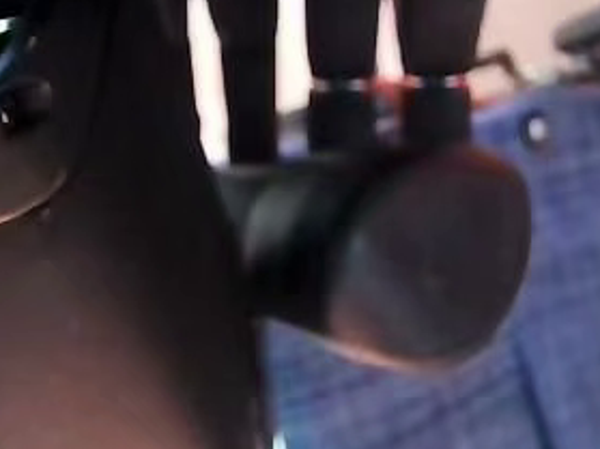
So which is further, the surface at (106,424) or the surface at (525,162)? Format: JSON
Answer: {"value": "surface at (525,162)"}
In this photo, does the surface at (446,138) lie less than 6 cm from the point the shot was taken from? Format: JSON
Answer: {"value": false}
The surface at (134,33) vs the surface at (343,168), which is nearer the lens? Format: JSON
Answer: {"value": "surface at (134,33)"}
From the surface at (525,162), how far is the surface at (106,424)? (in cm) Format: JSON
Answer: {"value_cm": 24.2}
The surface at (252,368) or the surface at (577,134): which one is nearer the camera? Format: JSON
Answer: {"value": "surface at (252,368)"}
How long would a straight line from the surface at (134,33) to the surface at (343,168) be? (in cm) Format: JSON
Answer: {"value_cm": 4.8}
